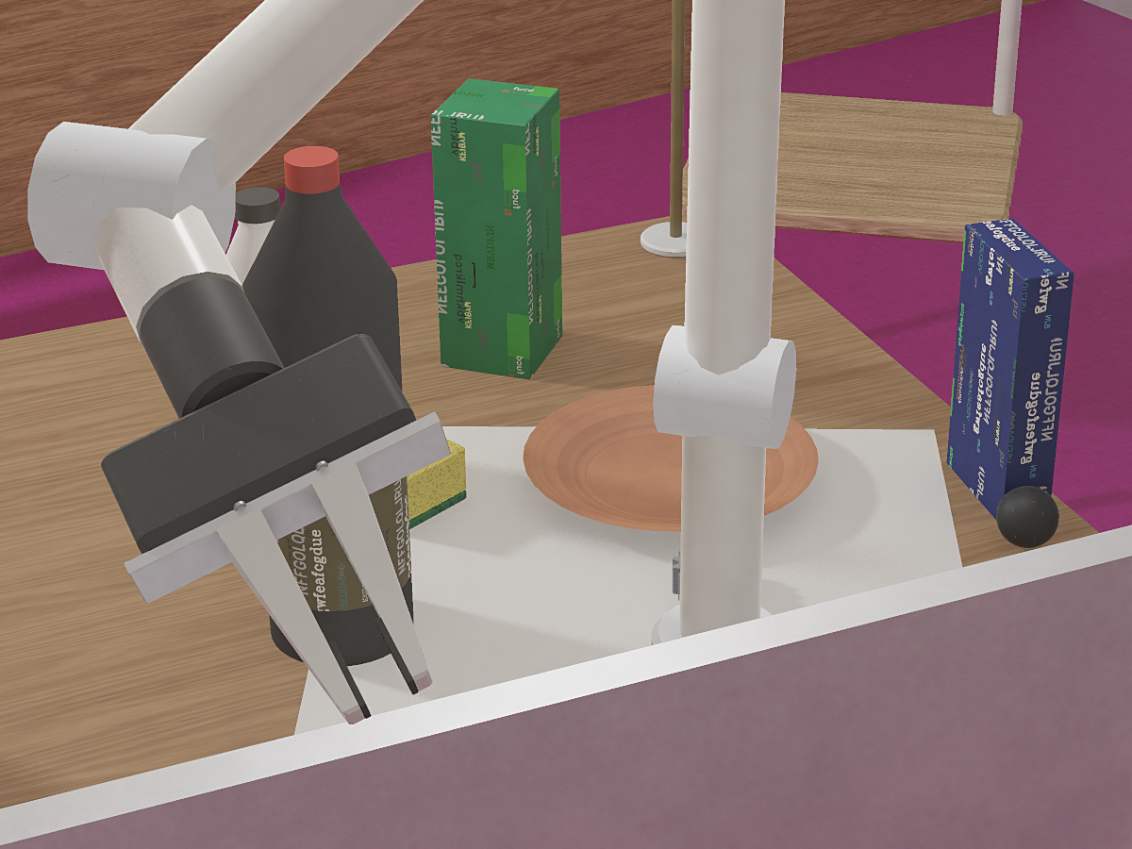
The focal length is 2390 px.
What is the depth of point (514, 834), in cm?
90.8
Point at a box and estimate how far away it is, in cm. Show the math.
Position in the image: (1007, 361)
Endpoints: (1000, 500), (1021, 226)
Span in the image = √((1021 − 1000)² + (500 − 226)²) = 275 px
Actual span ≈ 17.9 cm
Depth = focal length × actual span ÷ span in the image = 2390 × 17.9 ÷ 275 = 155.6 cm
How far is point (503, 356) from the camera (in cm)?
174.7
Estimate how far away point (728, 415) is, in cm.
129.3
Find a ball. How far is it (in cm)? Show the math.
Position in the image: (1027, 517)
Endpoints: (996, 516), (1058, 516)
Span in the image = 1058 − 996 = 62 px
Actual span ≈ 3.9 cm
Depth = focal length × actual span ÷ span in the image = 2390 × 3.9 ÷ 62 = 150.3 cm
